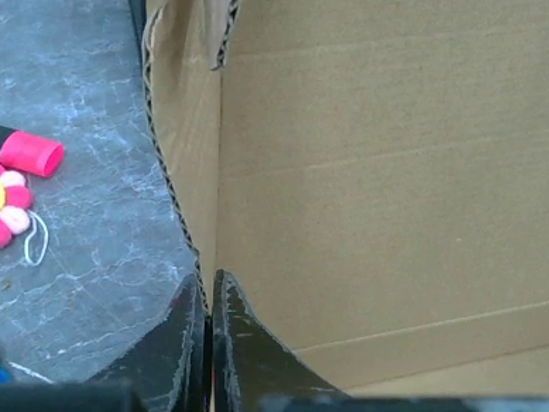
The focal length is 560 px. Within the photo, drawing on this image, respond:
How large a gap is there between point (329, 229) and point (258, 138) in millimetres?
52

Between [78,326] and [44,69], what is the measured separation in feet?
0.71

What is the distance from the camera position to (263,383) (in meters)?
0.08

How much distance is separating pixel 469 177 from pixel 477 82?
1.55 inches

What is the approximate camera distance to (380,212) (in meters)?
0.20

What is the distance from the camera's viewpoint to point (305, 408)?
33 millimetres

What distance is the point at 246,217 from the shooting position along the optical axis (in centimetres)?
18.3

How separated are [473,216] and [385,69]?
0.276 feet

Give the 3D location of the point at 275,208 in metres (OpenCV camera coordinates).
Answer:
(0.000, 0.001, 0.184)

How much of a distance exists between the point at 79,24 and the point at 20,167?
0.16 m

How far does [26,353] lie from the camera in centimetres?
27.7

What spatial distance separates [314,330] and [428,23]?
5.42 inches

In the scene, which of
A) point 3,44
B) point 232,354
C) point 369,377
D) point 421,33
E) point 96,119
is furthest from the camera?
point 3,44

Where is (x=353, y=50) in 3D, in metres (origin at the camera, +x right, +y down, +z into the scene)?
(0.021, -0.042, 0.154)

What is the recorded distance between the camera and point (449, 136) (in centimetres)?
18.6

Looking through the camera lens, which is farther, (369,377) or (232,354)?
(369,377)

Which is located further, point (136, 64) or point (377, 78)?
point (136, 64)

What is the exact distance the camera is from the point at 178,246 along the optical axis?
0.33 meters

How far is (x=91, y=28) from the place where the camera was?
17.41 inches

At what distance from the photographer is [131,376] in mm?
79

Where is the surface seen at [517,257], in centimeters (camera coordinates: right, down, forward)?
(10.4, 2.2, 24.8)

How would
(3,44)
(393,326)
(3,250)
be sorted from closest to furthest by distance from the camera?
(393,326), (3,250), (3,44)

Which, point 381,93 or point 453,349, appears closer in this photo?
point 381,93
